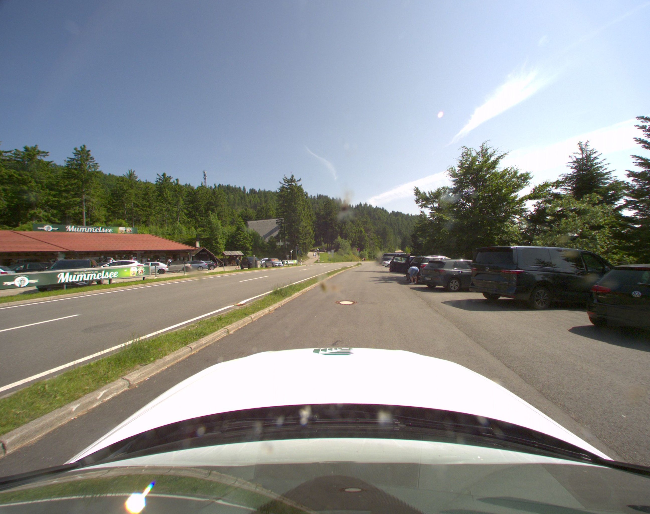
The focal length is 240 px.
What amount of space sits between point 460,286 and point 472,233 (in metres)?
7.43

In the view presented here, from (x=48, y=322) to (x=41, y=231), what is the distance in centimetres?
4429

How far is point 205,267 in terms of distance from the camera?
33.6m

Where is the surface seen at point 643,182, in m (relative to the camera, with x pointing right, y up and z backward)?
(12.95, 2.98, -10.03)

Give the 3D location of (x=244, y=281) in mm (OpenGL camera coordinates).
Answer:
(-4941, -1509, -14128)

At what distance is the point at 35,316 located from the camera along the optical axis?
632 cm

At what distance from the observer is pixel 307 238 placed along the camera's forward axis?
60021 millimetres

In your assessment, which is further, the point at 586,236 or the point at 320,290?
the point at 586,236

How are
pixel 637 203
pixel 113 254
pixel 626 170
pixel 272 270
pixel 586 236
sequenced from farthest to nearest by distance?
pixel 113 254 > pixel 272 270 > pixel 586 236 > pixel 626 170 > pixel 637 203

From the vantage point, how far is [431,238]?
2441 cm

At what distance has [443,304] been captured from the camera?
7.75 metres

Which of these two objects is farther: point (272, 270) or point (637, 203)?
point (272, 270)

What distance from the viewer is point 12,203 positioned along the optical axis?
48281mm

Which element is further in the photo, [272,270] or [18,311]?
[272,270]

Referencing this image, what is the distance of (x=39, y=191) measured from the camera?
161 ft

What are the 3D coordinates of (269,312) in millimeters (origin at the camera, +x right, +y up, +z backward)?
(-1669, -1562, -6754)

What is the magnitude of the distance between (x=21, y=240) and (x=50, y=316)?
131 ft

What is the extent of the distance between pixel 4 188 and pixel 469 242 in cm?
7806

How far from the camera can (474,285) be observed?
854 centimetres

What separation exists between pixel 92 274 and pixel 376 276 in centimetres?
1640

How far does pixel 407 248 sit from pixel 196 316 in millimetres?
60682

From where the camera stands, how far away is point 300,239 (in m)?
58.3

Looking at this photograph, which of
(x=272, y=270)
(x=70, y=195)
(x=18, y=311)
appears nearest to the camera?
(x=18, y=311)
